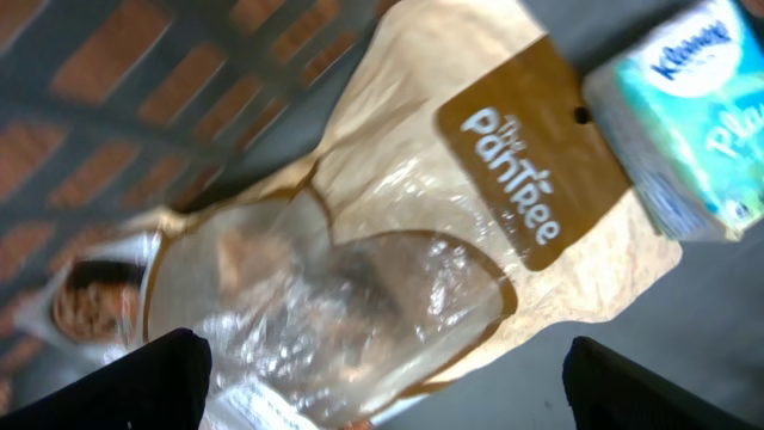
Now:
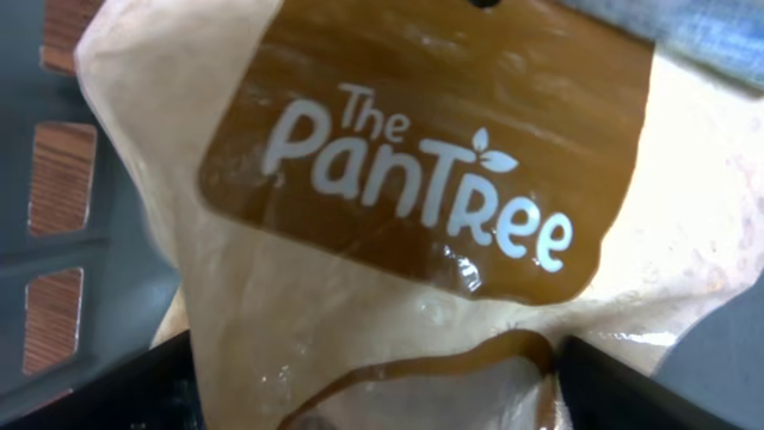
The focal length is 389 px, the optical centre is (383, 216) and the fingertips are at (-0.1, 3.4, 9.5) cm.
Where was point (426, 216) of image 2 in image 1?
[507, 188]
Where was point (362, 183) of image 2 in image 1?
[492, 159]
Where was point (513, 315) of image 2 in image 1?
[509, 256]
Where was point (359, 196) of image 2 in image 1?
[488, 163]
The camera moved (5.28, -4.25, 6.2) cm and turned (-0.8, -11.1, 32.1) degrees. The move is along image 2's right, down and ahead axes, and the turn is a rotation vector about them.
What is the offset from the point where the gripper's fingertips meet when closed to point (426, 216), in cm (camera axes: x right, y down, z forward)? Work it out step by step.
In image 1: (507, 188)
Lens distortion: small
Without the rotation = (507, 188) rotated by (0.8, 11.1, -32.1) degrees = (553, 92)
Shift in x = 553 - 426 = 127 px
Pixels from centre = 553 - 383 = 170 px
Depth = (focal length · move right - pixels from centre · move ahead) / shift = (389 · 5.28 - 170 · 6.2) / 127 = (2053.92 - 1054) / 127 = 999.92 / 127 = 7.9 cm
Right of the camera = (x - centre x) · depth / focal length = (426 - 383) · 7.9 / 389 = 0.9 cm
Down from the camera = (y - centre y) · depth / focal length = (216 - 216) · 7.9 / 389 = 0.0 cm
Offset = (right, down, depth) - fingertips = (0.9, 0.0, 7.9) - (-0.1, 3.4, 9.5) = (1.0, -3.4, -1.6) cm
Between the fingers? no
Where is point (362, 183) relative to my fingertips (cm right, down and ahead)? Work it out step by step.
In image 1: (492, 159)
Lens distortion: small
Without the rotation = (492, 159) rotated by (0.8, 11.1, -32.1) degrees = (522, 76)
Shift in x = 522 - 362 = 160 px
Pixels from centre = 522 - 383 = 139 px
Depth = (focal length · move right - pixels from centre · move ahead) / shift = (389 · 5.28 - 139 · 6.2) / 160 = (2053.92 - 861.8) / 160 = 1192.12 / 160 = 7.5 cm
Right of the camera = (x - centre x) · depth / focal length = (362 - 383) · 7.5 / 389 = -0.4 cm
Down from the camera = (y - centre y) · depth / focal length = (183 - 216) · 7.5 / 389 = -0.6 cm
Offset = (right, down, depth) - fingertips = (-0.4, -0.6, 7.5) - (-0.1, 3.4, 9.5) = (-0.3, -4.0, -2.0) cm
Between the fingers? no
